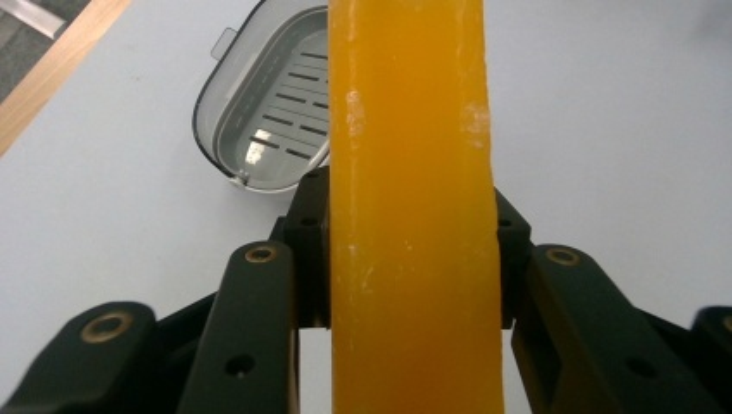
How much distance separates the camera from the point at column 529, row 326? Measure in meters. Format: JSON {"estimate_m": 0.076}
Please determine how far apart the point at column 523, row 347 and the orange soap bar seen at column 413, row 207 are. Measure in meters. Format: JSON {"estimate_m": 0.038}
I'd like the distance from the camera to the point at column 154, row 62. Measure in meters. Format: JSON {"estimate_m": 0.290}
